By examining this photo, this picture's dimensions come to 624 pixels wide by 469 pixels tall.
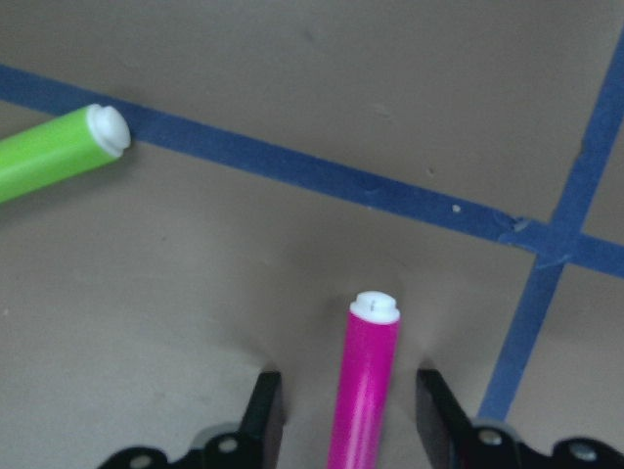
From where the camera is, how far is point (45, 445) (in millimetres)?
151

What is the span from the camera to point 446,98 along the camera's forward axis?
0.133 meters

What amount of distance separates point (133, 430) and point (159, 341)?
0.033 metres

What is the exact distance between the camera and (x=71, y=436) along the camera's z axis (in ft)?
0.493

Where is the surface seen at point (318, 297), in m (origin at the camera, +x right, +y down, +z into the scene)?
(0.002, 0.020, 0.143)

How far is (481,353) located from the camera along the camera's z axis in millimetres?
147

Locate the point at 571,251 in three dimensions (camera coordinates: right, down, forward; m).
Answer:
(0.081, 0.005, 0.141)

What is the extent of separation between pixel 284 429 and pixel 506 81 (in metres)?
0.129

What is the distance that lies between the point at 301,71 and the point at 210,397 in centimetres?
10.6

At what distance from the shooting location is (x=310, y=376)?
0.485 feet

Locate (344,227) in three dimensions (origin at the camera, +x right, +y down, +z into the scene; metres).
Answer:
(0.010, -0.002, 0.139)

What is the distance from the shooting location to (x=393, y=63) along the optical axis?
5.17 inches

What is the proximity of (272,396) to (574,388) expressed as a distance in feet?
0.326

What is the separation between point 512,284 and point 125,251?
0.396ft

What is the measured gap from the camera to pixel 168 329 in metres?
0.144

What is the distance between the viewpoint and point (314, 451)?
0.152m

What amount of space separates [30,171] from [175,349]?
0.218 feet

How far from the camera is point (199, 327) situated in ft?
0.474
